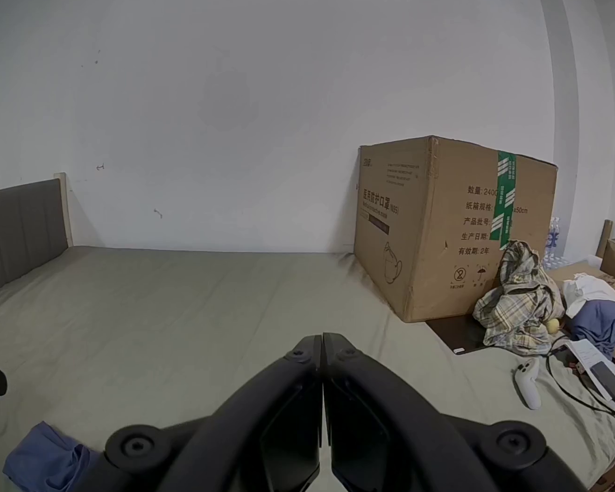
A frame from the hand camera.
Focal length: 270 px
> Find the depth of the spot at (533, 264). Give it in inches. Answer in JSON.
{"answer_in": 21.9}
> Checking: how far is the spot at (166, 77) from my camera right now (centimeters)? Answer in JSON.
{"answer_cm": 93.2}
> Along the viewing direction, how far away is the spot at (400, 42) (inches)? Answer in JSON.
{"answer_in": 37.9}
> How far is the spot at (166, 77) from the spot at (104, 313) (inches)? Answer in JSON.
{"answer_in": 39.4}
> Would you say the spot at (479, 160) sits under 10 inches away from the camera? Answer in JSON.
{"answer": false}
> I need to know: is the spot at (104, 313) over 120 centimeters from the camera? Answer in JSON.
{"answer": false}
